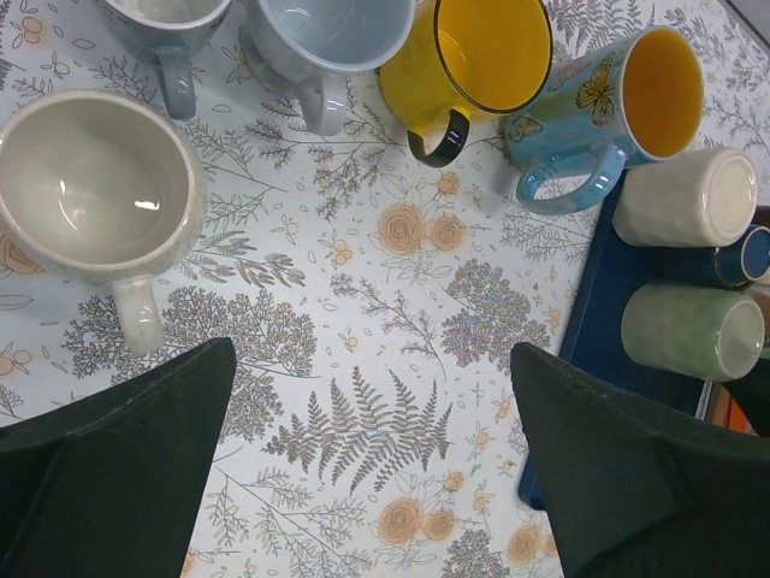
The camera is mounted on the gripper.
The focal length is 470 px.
When shrinking the frame from the left edge only, which survives the crop longest, the blue mug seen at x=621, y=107 or the handle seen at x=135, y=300?
Answer: the blue mug
If objects were handed over in order from the top of the image to the bottom, which of the handle or the blue mug would be handed over first?
Answer: the blue mug
To put a marker next to the blue mug on the side nearest the handle, should it go on the left or right of the blue mug in the photo?
Answer: left
